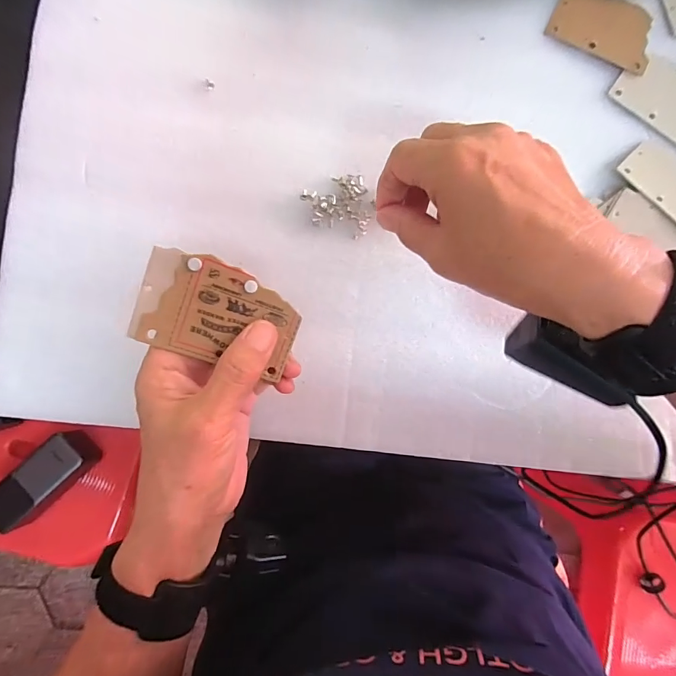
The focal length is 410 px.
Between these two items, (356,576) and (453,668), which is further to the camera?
(356,576)

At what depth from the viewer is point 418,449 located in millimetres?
278

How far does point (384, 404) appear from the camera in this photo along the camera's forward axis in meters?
0.284

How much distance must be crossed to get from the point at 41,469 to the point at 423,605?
49.4 cm

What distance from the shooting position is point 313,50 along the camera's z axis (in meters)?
0.314

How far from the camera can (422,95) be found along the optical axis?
313mm

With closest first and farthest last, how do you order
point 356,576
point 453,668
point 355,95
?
1. point 453,668
2. point 356,576
3. point 355,95

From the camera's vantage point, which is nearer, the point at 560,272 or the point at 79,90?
the point at 560,272

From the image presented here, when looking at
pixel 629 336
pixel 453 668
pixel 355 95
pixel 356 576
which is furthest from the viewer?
pixel 355 95

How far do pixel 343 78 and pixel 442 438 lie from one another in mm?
275

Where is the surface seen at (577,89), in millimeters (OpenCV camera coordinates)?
(181, -187, 314)

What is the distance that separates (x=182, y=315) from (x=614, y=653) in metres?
0.728

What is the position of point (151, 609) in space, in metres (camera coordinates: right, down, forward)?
(-0.103, 0.151, 0.223)

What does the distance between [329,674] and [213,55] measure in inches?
15.79

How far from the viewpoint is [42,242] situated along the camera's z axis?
28.6cm

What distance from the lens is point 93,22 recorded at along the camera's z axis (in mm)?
299

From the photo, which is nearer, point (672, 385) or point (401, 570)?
point (672, 385)

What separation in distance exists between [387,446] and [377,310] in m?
0.094

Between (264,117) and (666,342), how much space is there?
0.286 m

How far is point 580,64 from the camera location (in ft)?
1.035

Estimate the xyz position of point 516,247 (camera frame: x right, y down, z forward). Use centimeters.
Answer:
(7.8, -3.9, 18.0)

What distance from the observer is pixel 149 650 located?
0.775ft

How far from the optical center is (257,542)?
27.6 cm
